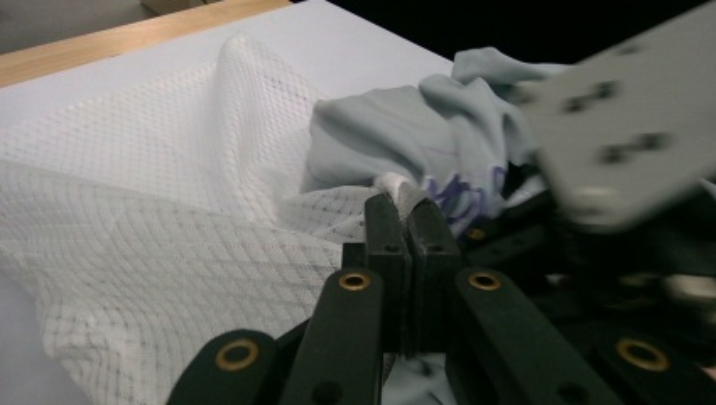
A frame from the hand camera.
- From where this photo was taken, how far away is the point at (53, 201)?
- 7.4 in
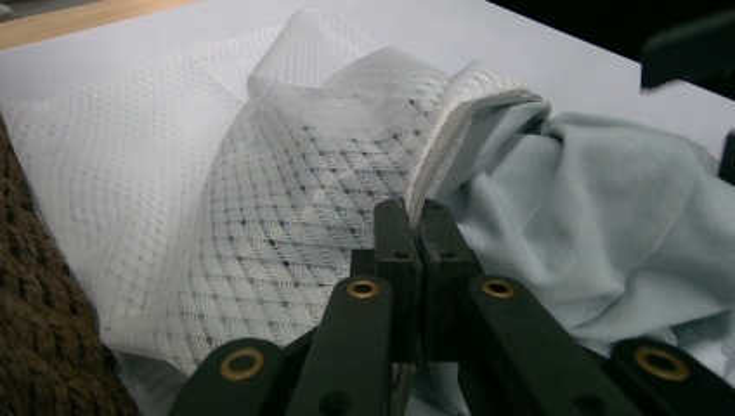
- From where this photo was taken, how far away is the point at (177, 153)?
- 9.2 in
